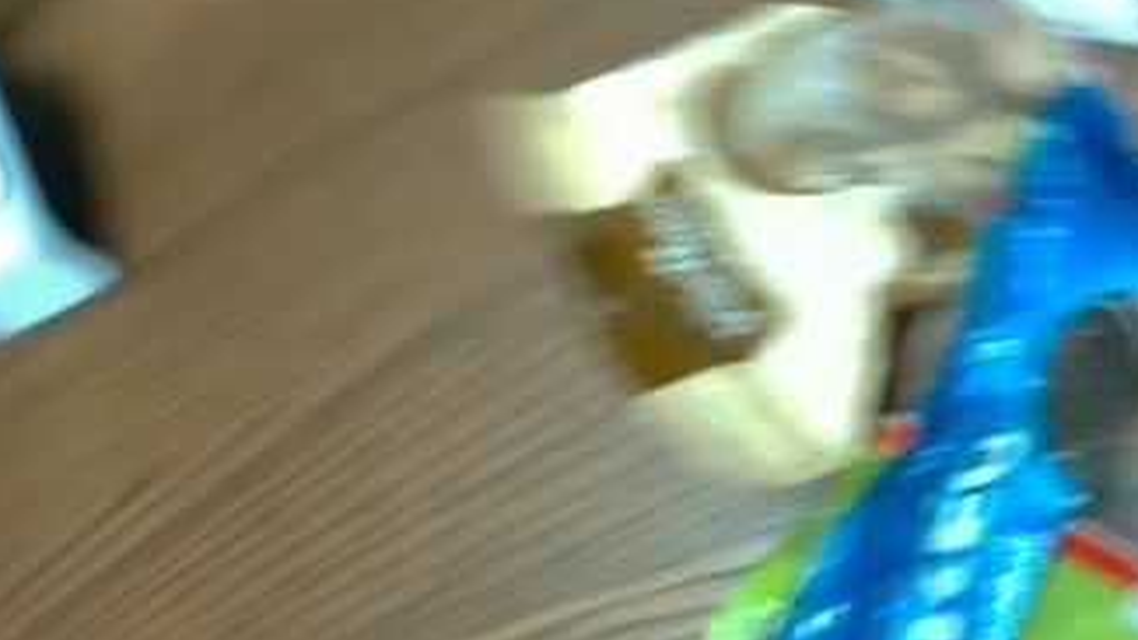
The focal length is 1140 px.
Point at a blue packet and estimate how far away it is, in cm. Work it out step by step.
Location: (908, 613)
Edge pixels: (908, 450), (1062, 526)
Apparent span = sqrt((1062 - 908)^2 + (526 - 450)^2) = 172 px
Actual span: about 4.2 cm
Depth = focal length * actual span / apparent span = 1140 * 4.2 / 172 = 27.8 cm
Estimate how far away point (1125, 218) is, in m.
0.26
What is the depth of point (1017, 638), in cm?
28.0
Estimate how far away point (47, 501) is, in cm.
53.9
